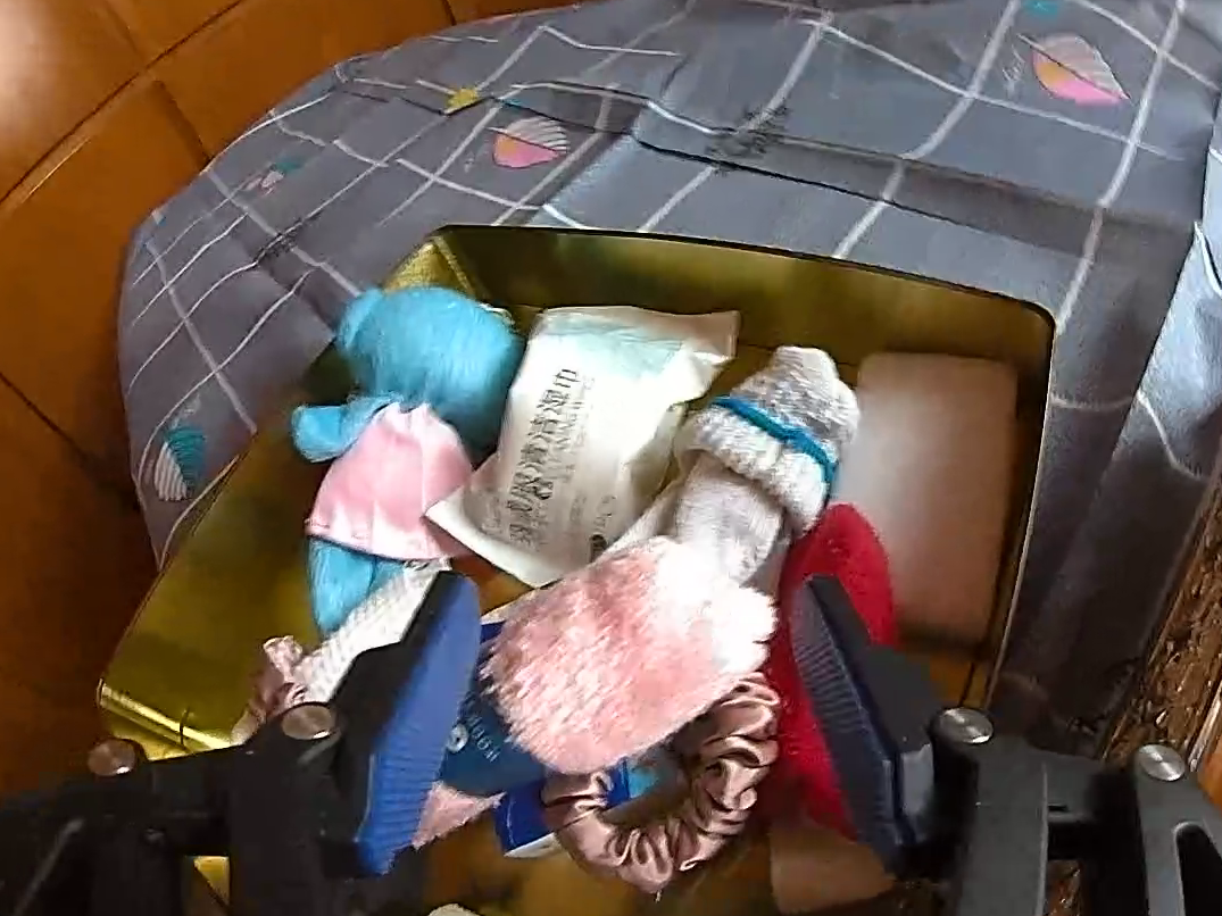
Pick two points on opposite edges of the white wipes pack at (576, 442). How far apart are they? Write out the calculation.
Physical span ≈ 11.1 cm
Edge pixels: (504, 570), (651, 311)
Span in pixels = sqrt((651 - 504)^2 + (570 - 311)^2) = 298 px
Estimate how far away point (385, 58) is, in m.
0.745
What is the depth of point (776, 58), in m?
0.399
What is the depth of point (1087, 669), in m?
0.166
